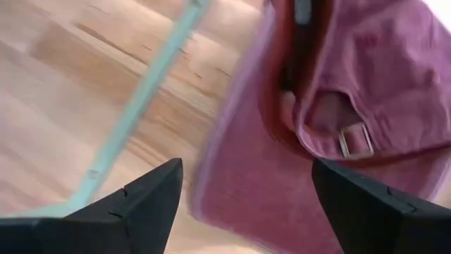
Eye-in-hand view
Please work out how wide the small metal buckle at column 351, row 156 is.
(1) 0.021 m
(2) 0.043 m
1
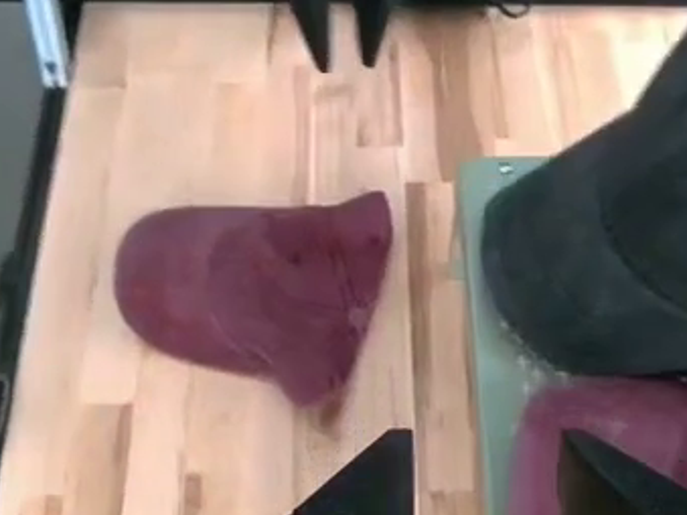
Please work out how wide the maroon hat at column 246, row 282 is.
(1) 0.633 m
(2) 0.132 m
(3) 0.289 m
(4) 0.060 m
2
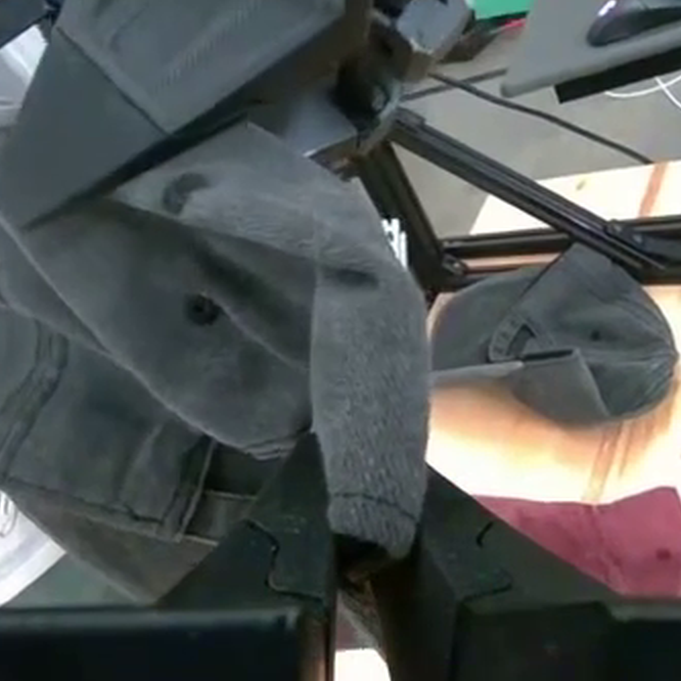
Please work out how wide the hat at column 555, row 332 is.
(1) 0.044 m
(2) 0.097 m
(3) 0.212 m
3
